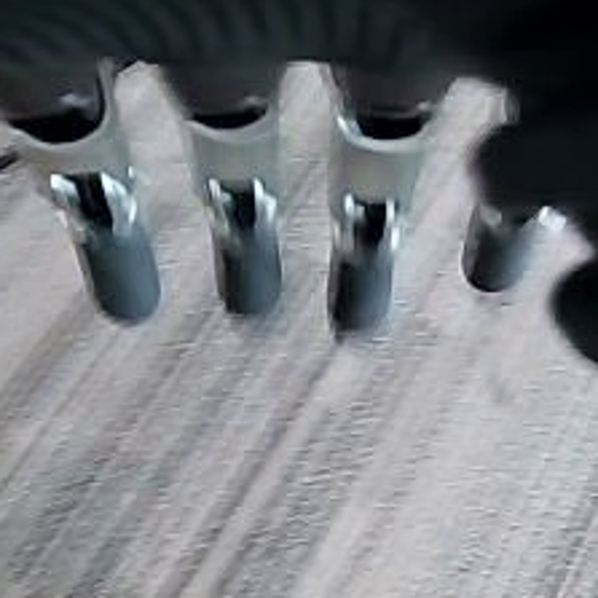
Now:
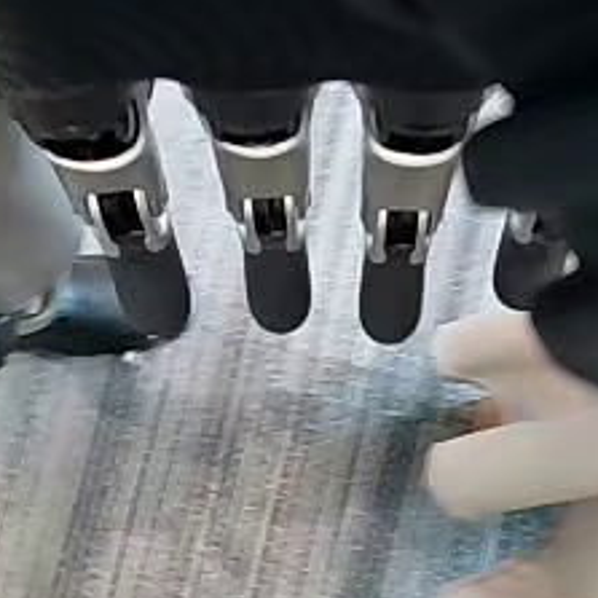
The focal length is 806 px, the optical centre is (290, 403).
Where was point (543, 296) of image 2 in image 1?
on the gripper
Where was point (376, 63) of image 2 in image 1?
on the gripper
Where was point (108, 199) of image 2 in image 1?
on the gripper
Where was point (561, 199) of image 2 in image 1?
on the gripper
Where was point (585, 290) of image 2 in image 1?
on the gripper
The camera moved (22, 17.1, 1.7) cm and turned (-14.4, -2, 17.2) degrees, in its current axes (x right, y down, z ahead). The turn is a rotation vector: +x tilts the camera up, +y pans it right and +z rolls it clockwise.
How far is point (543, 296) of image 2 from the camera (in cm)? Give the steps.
Same point in image 1: it moves with the camera, so can't triangulate
Depth ≈ 7.3 cm
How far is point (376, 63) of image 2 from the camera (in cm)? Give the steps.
Same point in image 1: it moves with the camera, so can't triangulate
Depth ≈ 8.7 cm
